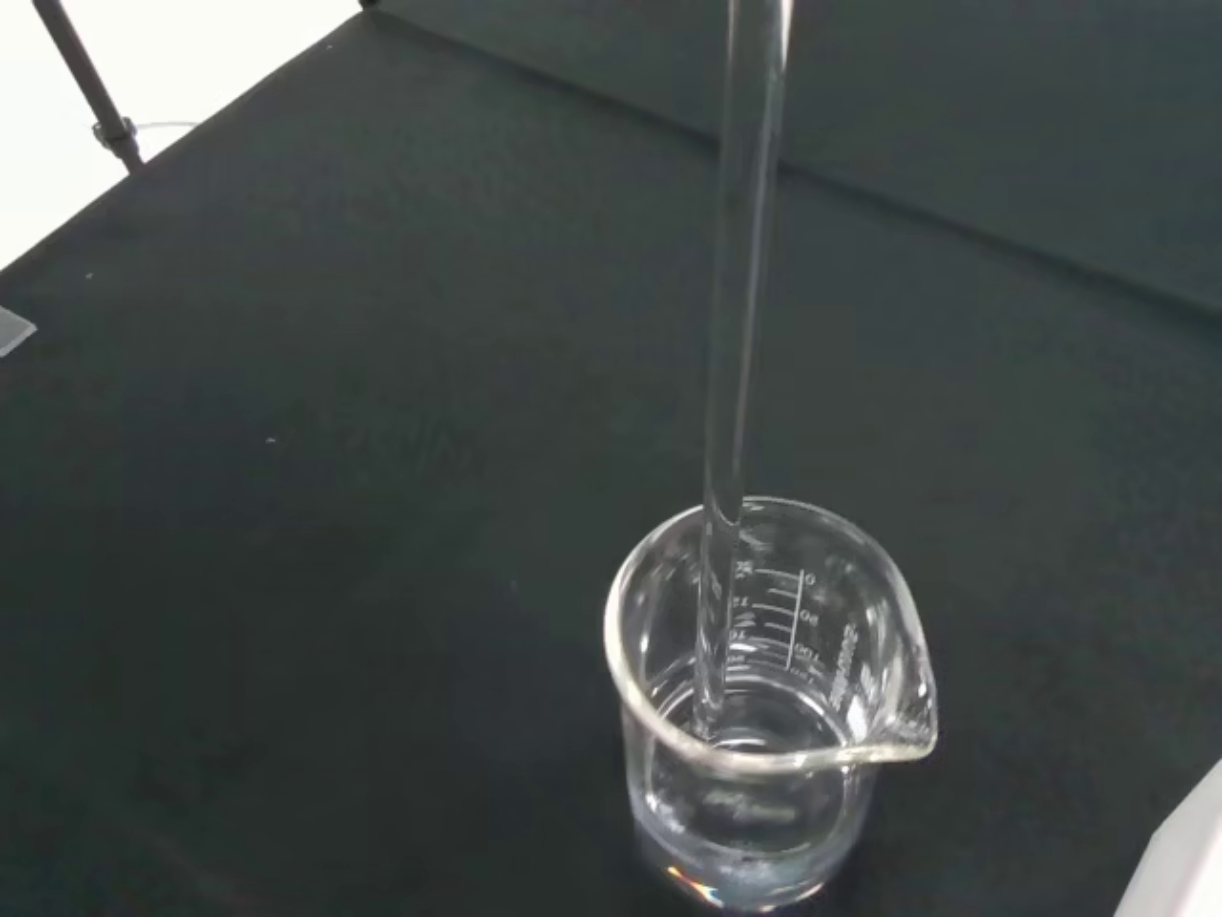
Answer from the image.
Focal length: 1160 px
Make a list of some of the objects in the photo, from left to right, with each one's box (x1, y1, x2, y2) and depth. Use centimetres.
- black metal stand: [32, 0, 143, 172], 108.9 cm
- clear glass beaker: [603, 497, 938, 911], 30.7 cm

